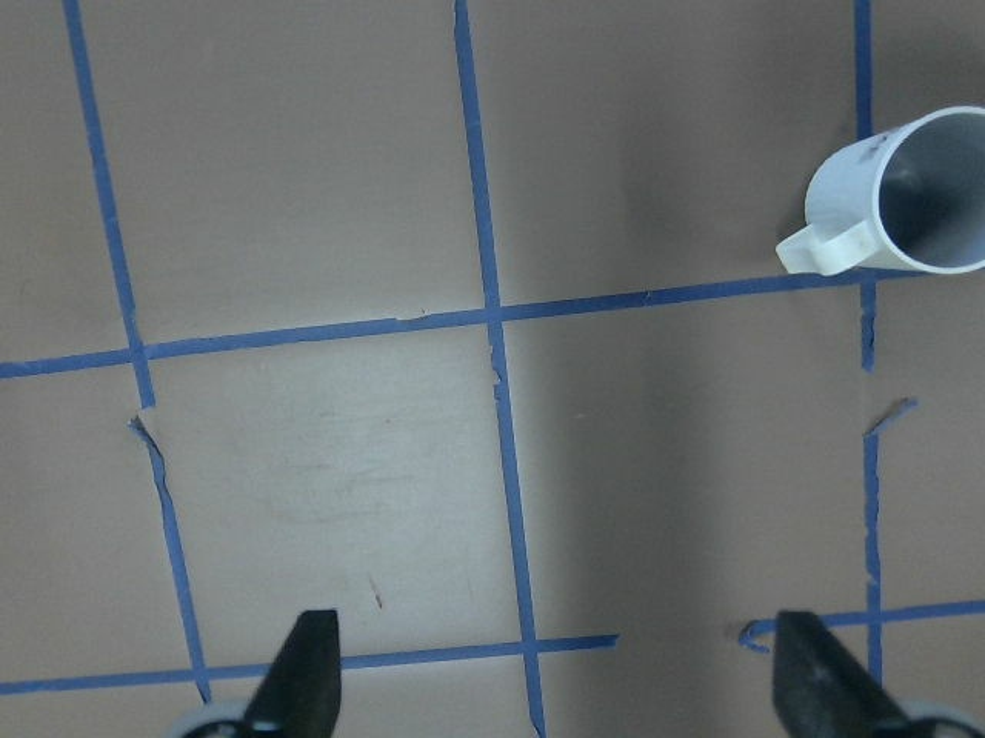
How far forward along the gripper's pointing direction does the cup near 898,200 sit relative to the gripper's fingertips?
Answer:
That'd be 12.0 in.
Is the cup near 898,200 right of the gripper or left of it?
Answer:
From what I can see, right.
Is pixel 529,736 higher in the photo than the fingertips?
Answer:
No.
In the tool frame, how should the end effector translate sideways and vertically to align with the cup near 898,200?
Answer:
It's 9.3 in right and 5.2 in up.
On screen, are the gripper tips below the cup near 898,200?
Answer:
Yes.
